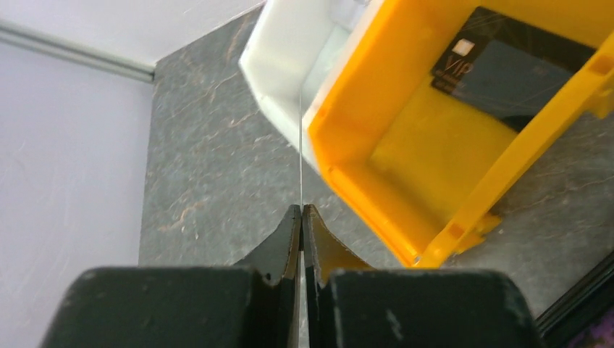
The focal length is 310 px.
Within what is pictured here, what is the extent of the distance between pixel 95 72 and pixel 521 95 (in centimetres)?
73.8

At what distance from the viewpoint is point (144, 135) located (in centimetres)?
71.3

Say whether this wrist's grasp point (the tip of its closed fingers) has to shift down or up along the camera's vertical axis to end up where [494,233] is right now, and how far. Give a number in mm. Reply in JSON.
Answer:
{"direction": "down", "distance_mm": 22}

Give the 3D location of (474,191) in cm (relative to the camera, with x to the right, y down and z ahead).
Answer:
(8.3, 0.8, 15.3)

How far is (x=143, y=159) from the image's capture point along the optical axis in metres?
0.712

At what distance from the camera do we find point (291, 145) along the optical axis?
351 mm

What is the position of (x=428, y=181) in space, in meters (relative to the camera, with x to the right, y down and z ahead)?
(0.095, 0.005, 0.241)

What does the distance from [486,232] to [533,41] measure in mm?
124

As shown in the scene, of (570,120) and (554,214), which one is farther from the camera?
(554,214)

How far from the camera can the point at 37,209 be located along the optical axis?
22.68 inches

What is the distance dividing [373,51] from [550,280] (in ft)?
0.583

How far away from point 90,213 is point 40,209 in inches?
3.14

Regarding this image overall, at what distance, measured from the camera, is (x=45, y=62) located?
0.579 meters

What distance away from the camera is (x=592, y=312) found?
14.9 centimetres

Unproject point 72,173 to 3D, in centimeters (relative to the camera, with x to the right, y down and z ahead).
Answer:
(-46.2, -0.3, 61.5)

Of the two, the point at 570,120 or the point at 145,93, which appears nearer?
the point at 570,120

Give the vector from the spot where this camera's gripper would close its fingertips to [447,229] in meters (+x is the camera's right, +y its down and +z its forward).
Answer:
(0.074, 0.011, 0.010)

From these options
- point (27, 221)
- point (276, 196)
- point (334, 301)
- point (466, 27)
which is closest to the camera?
point (334, 301)

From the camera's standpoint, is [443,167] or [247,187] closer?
[443,167]

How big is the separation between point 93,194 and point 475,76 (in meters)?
0.708

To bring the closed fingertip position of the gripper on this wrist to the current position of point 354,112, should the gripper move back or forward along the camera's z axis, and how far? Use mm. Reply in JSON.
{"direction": "forward", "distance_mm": 79}

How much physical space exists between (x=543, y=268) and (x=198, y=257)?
1.389ft

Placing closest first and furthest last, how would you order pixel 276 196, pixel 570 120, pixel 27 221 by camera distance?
pixel 570 120 → pixel 276 196 → pixel 27 221

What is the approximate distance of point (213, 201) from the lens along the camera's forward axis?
453mm

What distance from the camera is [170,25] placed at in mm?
491

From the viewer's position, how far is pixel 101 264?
0.653m

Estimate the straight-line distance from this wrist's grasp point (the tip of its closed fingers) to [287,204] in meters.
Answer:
0.201
